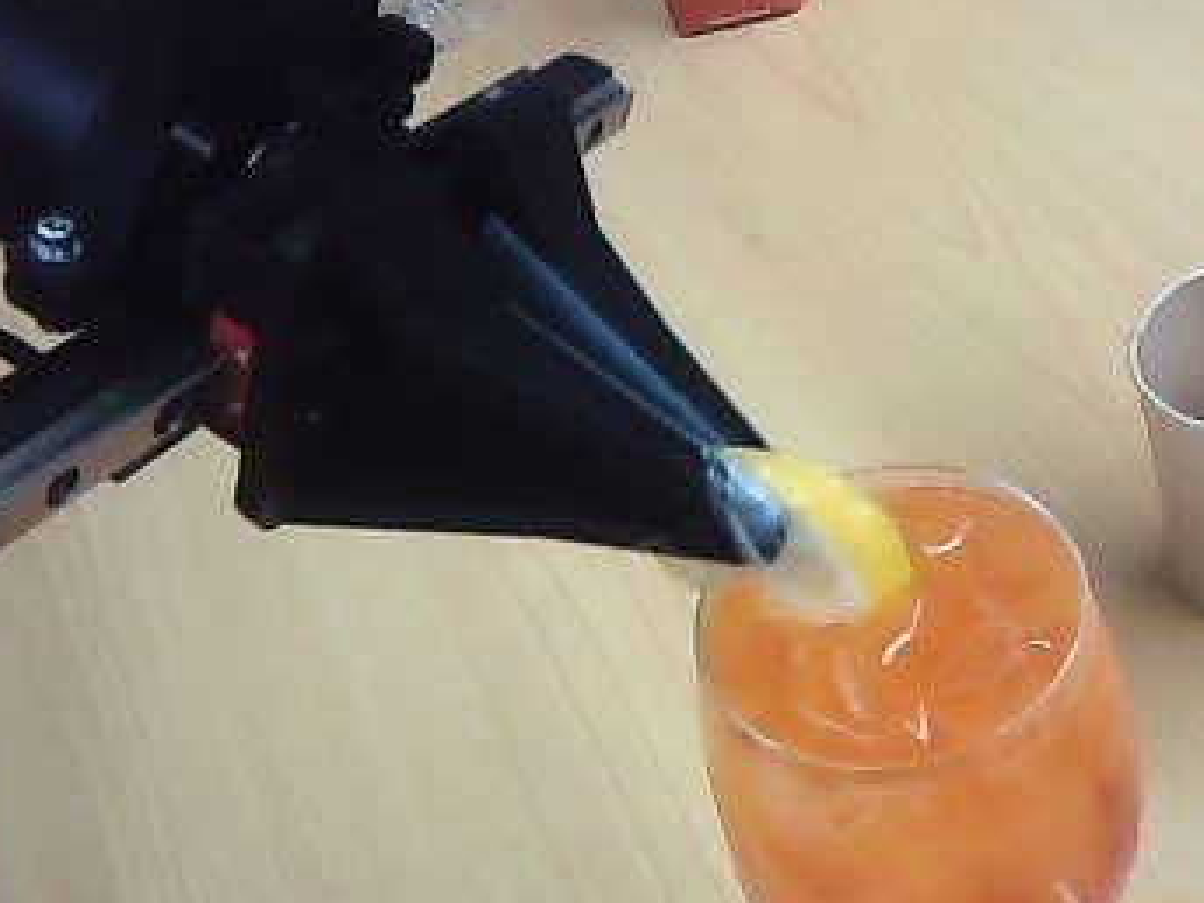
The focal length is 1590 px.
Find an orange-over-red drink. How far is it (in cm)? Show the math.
Location: (925, 771)
Opposite edges: (718, 805), (1125, 689)
Apparent size = sqrt((1125 - 718)^2 + (805 - 689)^2) = 423 px
Physical size: about 6.9 cm
Depth = focal length * physical size / apparent size = 1590 * 6.9 / 423 = 25.9 cm
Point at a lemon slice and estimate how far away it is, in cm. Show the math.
Location: (841, 561)
Opposite edges: (804, 459), (851, 614)
Apparent size = sqrt((851 - 804)^2 + (614 - 459)^2) = 162 px
Physical size: about 2.6 cm
Depth = focal length * physical size / apparent size = 1590 * 2.6 / 162 = 25.5 cm
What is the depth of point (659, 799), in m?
0.488
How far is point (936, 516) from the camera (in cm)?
26.9
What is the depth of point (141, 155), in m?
0.230
